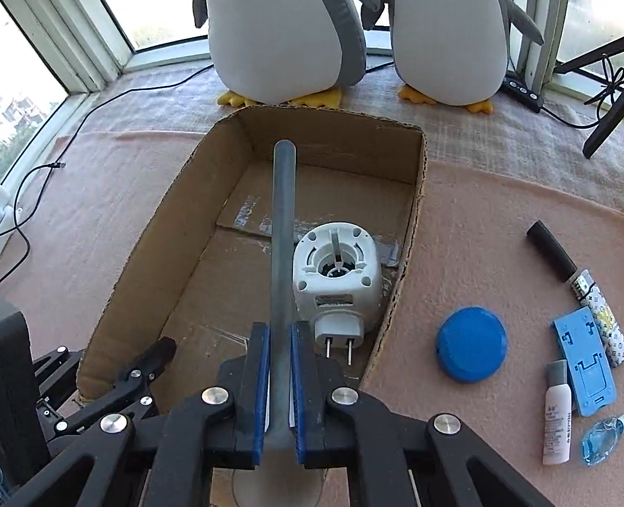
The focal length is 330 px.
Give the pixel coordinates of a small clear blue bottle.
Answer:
[604,436]

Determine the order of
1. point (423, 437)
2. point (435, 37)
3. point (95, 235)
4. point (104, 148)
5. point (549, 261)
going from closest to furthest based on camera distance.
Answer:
point (423, 437) → point (549, 261) → point (435, 37) → point (95, 235) → point (104, 148)

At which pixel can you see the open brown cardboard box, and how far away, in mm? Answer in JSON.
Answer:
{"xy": [407, 250], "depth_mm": 173}

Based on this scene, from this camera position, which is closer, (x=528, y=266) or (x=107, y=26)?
(x=528, y=266)

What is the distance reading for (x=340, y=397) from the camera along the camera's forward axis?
77 mm

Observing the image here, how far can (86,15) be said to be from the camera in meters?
0.362

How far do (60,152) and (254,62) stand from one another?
38.3 centimetres

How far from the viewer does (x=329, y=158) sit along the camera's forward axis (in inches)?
10.80

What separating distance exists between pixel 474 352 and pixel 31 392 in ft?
0.792

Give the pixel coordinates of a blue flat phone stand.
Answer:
[585,367]

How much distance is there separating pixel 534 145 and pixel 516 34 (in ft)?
0.485

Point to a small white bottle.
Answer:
(557,412)

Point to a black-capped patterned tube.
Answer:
(569,271)

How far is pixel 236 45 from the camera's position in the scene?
0.939 feet

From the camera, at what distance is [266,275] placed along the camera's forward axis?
0.815 feet

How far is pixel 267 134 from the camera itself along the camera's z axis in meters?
0.276

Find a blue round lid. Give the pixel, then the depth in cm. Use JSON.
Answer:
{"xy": [472, 344], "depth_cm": 19.1}

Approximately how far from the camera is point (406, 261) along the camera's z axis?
6.64 inches

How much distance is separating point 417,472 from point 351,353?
126 millimetres

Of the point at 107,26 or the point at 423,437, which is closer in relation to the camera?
the point at 423,437

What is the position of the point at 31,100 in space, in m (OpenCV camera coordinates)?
(-0.517, -0.289, 0.400)

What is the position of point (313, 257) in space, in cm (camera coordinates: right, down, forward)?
(0.1, 0.2, 19.7)

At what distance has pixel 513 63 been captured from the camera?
0.304 metres
